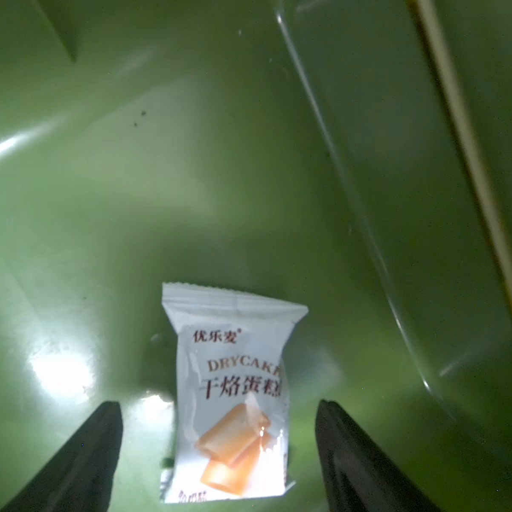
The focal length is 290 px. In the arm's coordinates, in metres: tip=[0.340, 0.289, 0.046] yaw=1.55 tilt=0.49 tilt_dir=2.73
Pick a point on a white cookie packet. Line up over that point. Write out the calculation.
White cookie packet: pixel (232, 390)
Spot straight below the gripper: (217, 408)
Gap right in the image ≈ 0.005 m
Gap up in the image ≈ 0.006 m
Image right, in the arm's axes = (cos(yaw), sin(yaw)) = (cos(1.55), sin(1.55)) = (0.021, 1.000)
Image up, in the arm's axes = (-sin(yaw), cos(yaw)) = (-1.000, 0.021)
Move = gap right · image right + gap up · image up = 0.005 · (0.021, 1.000) + 0.006 · (-1.000, 0.021) = (-0.006, 0.005) m
Goal = tip + move = (0.340, 0.289) + (-0.006, 0.005) = (0.334, 0.294) m
Length of the move = √((-0.006)² + 0.005²) = 0.008 m
Lined up before moving (within 0.02 m)? 0.008 < 0.02, so yes
